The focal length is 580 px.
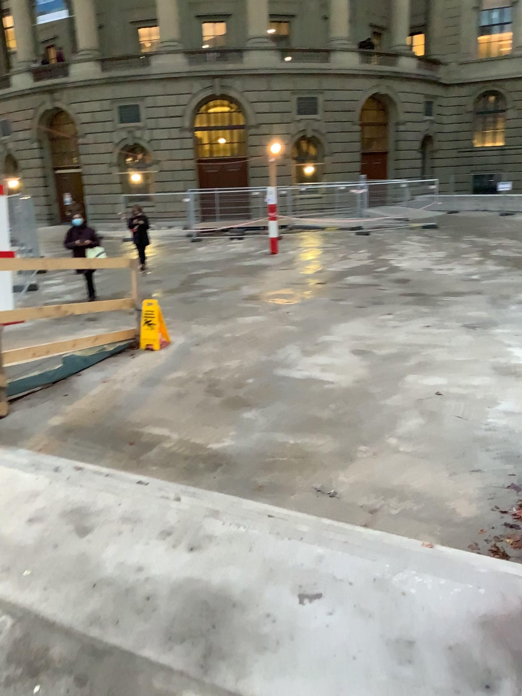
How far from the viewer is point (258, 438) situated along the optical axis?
489 cm

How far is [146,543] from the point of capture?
222 cm

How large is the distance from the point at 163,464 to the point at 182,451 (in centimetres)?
26

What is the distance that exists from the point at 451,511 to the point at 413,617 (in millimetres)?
2118

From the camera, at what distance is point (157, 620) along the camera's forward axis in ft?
5.94

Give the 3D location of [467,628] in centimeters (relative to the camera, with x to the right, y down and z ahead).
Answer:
(62, 86, 172)

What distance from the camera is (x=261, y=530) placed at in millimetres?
2311

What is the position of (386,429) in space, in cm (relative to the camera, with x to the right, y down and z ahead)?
(108, 76, 491)

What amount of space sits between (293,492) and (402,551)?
1.85 meters

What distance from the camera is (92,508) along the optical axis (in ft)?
8.10

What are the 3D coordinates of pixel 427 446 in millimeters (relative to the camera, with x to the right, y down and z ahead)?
(1329, 840, 4590)

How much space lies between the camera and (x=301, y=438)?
4.85 meters

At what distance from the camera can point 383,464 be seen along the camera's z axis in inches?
171

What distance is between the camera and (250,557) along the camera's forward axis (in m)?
2.08

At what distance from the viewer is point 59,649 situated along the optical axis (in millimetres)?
1719

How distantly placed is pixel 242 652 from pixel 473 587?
790 mm

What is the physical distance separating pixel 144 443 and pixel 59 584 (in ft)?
9.47
